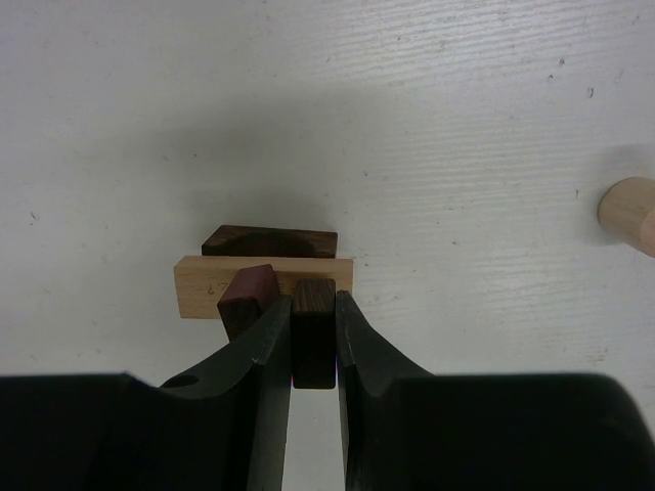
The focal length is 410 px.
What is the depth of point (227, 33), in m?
0.173
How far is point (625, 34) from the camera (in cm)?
16.4
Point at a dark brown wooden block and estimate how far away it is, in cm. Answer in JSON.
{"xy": [312, 311], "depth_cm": 13.0}
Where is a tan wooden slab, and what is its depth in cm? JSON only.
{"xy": [203, 276], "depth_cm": 16.8}
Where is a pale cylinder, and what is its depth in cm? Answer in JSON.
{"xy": [626, 209], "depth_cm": 17.3}
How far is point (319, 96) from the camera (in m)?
0.180
